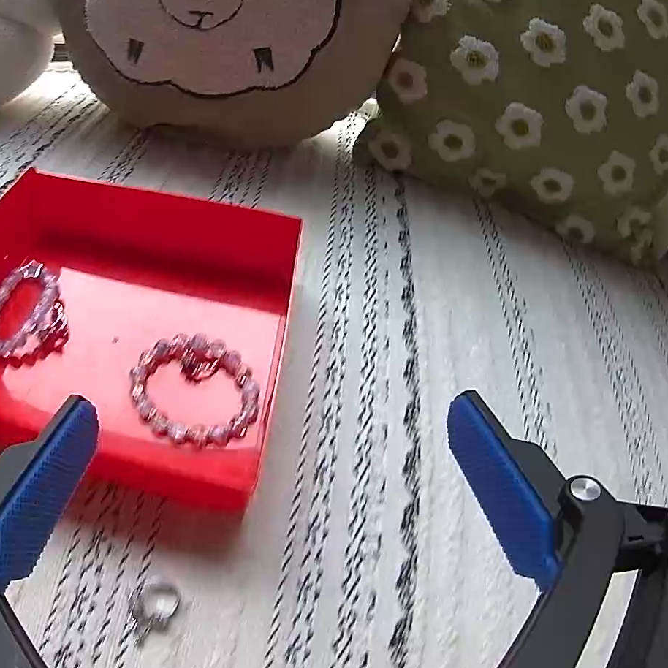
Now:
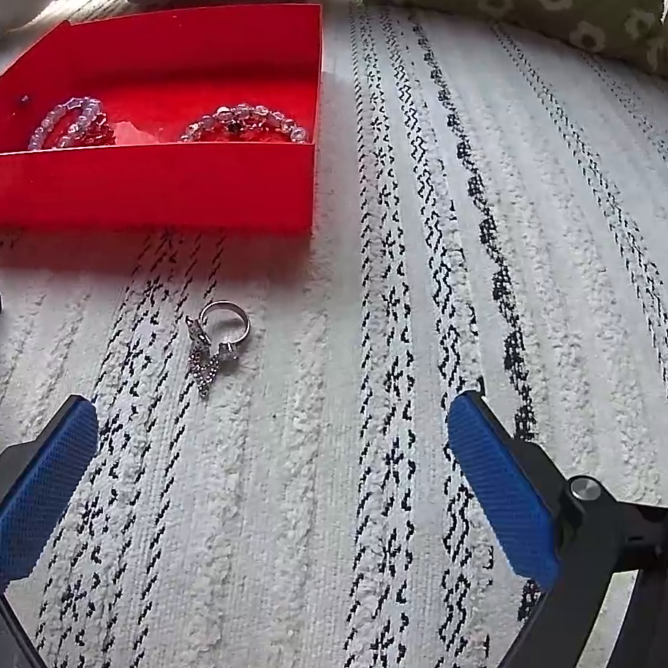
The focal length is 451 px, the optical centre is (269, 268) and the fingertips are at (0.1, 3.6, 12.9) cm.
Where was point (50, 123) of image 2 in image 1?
[5, 295]
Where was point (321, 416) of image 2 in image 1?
out of view
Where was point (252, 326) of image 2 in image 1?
[182, 596]
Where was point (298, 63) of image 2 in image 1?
[269, 276]
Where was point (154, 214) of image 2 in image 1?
[100, 462]
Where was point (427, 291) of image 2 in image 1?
[338, 579]
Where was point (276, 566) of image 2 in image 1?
out of view
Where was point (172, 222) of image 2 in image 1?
[116, 478]
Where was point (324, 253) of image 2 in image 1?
[253, 531]
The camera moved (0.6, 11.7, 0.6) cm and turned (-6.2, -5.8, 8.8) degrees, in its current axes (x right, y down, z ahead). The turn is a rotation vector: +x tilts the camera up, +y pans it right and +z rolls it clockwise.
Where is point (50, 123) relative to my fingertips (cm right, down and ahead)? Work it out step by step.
Same point in image 1: (5, 295)
Lens distortion: too large to triangulate
Depth ≈ 28.4 cm
Right of the camera ≈ -15.7 cm
Down from the camera ≈ -10.4 cm
Offset = (right, down, depth) − fingertips = (-15.7, -10.4, 28.4) − (0.1, 3.6, 12.9) = (-15.8, -14.0, 15.5) cm
If I closed now, would that point be between the fingertips? no
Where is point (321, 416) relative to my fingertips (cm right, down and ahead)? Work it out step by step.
Same point in image 1: out of view, so can't triangulate
Depth ≈ 15.8 cm
Right of the camera ≈ 1.9 cm
Down from the camera ≈ 5.4 cm
Offset = (right, down, depth) − fingertips = (1.9, 5.4, 15.8) − (0.1, 3.6, 12.9) = (1.8, 1.8, 2.9) cm
If I closed now, would that point be between the fingertips? no
